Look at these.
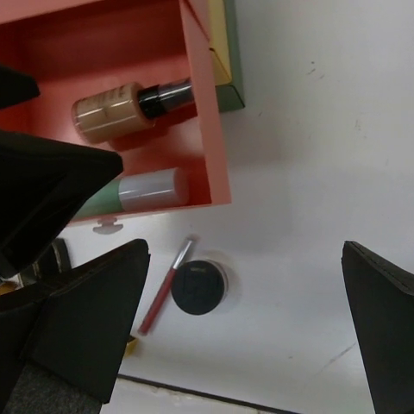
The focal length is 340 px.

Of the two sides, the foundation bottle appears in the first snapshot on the left.
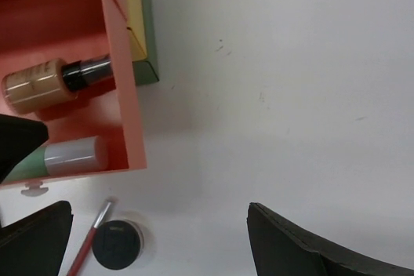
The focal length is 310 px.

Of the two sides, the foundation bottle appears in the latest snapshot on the left.
